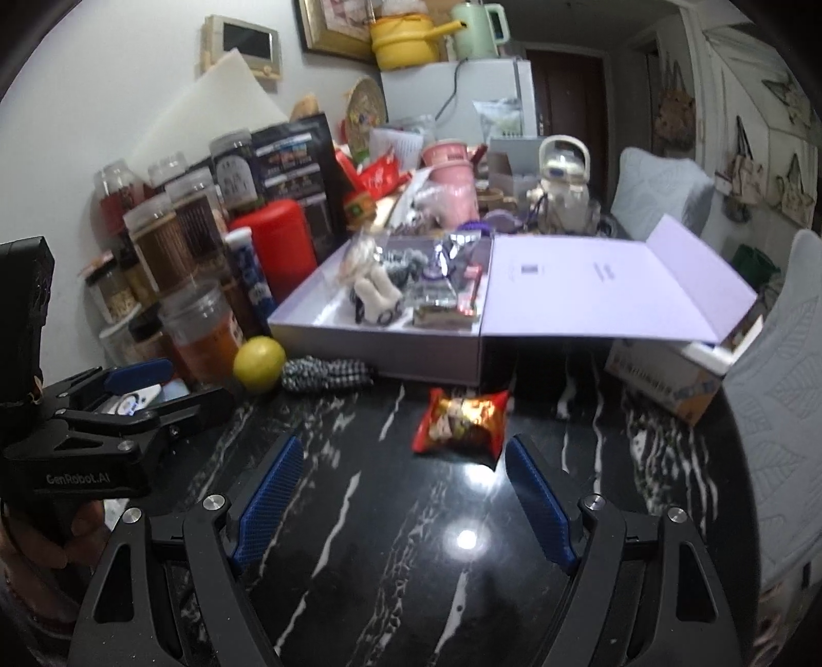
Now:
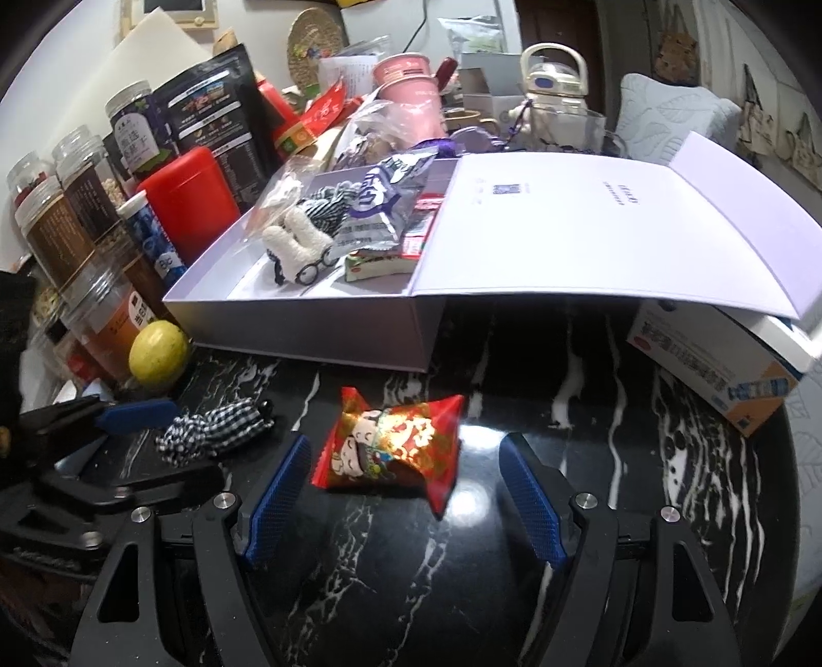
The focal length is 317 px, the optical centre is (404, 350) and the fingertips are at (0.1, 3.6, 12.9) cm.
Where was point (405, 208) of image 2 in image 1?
[458, 276]
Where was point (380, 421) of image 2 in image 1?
[463, 403]
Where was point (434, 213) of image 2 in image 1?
[476, 281]
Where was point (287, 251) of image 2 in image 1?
[373, 299]
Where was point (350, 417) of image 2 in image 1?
[443, 402]
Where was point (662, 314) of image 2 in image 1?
[625, 349]
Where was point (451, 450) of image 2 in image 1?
[502, 424]
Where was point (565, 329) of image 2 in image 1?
[564, 360]
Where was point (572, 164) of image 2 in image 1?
[573, 247]
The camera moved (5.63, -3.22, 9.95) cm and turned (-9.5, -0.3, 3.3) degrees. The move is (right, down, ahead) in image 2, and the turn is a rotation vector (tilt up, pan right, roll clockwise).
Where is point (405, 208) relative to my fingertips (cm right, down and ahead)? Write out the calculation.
Same point in image 1: (458, 276)
Lens distortion: small
With the camera's turn undone = (458, 276) rotated by (9.5, 0.3, -3.3) degrees = (457, 214)
Disparity in x = 457 - 405 = 52 px
Pixels from centre = 457 - 404 = 53 px
Depth = (focal length * move right - pixels from centre * move ahead) / disparity = (317 * 5.63 - 53 * 9.95) / 52 = (1784.71 - 527.35) / 52 = 1257.36 / 52 = 24.2 cm
Right of the camera ≈ 0.0 cm
Down from the camera ≈ -11.7 cm
From the fingertips = (right, down, depth) - fingertips = (0.0, -11.7, 24.2) - (0.1, 3.6, 12.9) = (-0.1, -15.3, 11.3) cm
Would the fingertips close on that exact spot? no
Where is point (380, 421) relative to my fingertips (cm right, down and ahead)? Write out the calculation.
Same point in image 1: (463, 403)
Lens distortion: small
With the camera's turn undone = (463, 403) rotated by (9.5, 0.3, -3.3) degrees = (465, 347)
Disparity in x = 465 - 380 = 85 px
Pixels from centre = 465 - 404 = 61 px
Depth = (focal length * move right - pixels from centre * move ahead) / disparity = (317 * 5.63 - 61 * 9.95) / 85 = (1784.71 - 606.95) / 85 = 1177.76 / 85 = 13.9 cm
Right of the camera = (x - centre x) * depth / focal length = (380 - 404) * 13.9 / 317 = -1.1 cm
Down from the camera = (y - centre y) * depth / focal length = (421 - 350) * 13.9 / 317 = 3.1 cm
From the fingertips = (right, down, depth) - fingertips = (-1.1, 3.1, 13.9) - (0.1, 3.6, 12.9) = (-1.2, -0.5, 1.0) cm
Would the fingertips close on that exact spot? maybe
